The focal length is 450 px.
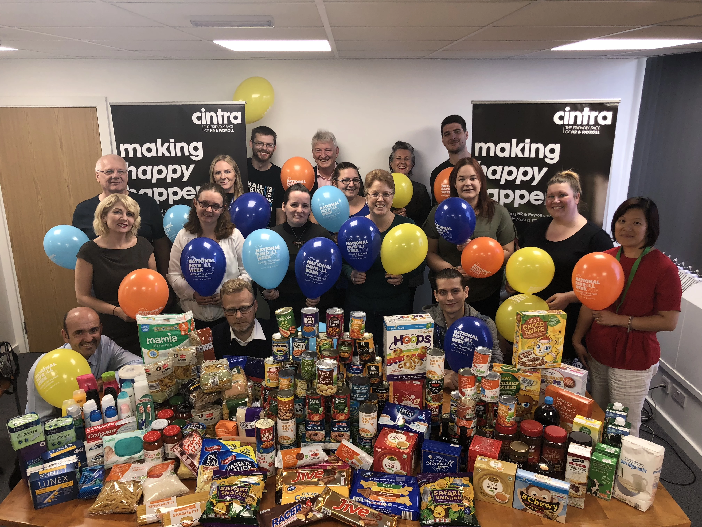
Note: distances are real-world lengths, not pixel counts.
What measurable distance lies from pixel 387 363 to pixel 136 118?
2924mm

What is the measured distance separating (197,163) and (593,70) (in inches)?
156

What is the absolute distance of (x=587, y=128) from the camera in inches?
137

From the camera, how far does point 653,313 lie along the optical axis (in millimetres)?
2512

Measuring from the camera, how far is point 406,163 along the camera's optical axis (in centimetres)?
430

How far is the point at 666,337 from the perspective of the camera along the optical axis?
346 cm

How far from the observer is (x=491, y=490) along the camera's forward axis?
5.30 feet

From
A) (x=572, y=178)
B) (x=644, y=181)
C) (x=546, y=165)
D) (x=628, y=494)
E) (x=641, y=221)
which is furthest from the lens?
(x=644, y=181)

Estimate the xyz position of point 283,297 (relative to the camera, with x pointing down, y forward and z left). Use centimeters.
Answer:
(24, 325, 49)

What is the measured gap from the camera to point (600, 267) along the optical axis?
2.46m

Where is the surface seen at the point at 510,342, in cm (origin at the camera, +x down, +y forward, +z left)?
(54, 306, -110)

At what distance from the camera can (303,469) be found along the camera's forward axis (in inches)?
67.2

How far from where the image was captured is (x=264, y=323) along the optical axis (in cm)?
311

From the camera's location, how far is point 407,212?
4.24m

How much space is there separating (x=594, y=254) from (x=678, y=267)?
183cm

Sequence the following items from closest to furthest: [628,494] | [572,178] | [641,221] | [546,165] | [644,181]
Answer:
[628,494] < [641,221] < [572,178] < [546,165] < [644,181]

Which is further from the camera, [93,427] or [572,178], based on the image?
[572,178]

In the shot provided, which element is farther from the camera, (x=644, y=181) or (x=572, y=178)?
(x=644, y=181)

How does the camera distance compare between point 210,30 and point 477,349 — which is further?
point 210,30

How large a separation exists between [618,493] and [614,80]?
4283mm

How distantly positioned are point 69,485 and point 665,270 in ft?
9.76

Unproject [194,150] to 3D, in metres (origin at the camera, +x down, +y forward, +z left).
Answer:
(-0.92, 3.65, 1.28)

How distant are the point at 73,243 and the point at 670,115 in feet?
16.6
